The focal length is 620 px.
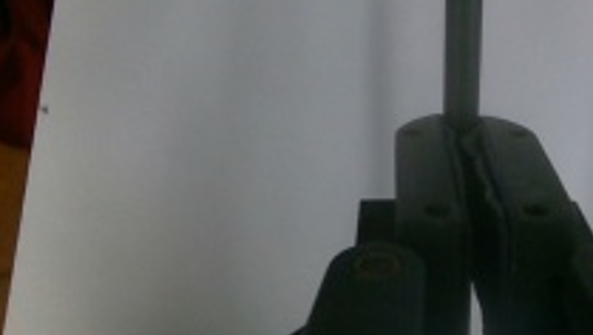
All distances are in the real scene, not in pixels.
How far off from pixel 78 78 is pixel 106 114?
0.01 metres

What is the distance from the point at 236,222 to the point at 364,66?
5.9cm

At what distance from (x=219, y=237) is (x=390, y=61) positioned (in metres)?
0.07

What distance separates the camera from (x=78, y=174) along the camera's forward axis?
20.1 centimetres

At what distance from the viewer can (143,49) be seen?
0.20 m

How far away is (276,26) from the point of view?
0.609 feet

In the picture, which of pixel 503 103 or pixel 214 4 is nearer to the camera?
pixel 503 103

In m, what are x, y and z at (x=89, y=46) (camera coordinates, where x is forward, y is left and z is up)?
(0.201, 0.062, 0.038)

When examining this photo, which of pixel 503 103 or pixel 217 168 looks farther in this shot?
pixel 217 168

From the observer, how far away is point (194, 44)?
19.2cm

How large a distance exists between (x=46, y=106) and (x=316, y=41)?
0.09 m

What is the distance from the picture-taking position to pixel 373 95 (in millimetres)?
177

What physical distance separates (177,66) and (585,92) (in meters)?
0.12

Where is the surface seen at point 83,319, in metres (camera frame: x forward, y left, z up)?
(0.199, 0.061, -0.045)

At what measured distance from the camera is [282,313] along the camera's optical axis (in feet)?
0.60

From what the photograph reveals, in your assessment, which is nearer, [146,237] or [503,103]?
[503,103]

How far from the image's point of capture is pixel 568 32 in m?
0.16

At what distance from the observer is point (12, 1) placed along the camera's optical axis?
278 millimetres

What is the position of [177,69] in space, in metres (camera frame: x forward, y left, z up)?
(0.193, 0.035, 0.030)

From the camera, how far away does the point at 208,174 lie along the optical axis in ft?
0.62

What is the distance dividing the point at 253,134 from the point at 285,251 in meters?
0.04
